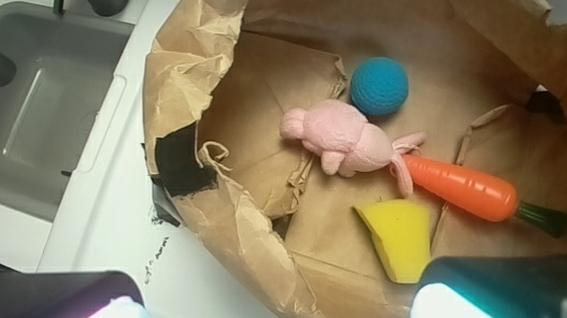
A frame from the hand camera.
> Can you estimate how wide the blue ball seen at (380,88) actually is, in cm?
My estimate is 4.0 cm.
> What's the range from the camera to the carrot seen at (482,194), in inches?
I'd say 8.9 in.
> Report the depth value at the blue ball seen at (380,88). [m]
Somewhere near 0.244 m.
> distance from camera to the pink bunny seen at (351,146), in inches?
9.1 in or so.
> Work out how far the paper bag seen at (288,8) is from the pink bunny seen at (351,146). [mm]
Close to 117 mm.
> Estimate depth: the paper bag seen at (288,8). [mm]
Roughly 263 mm.
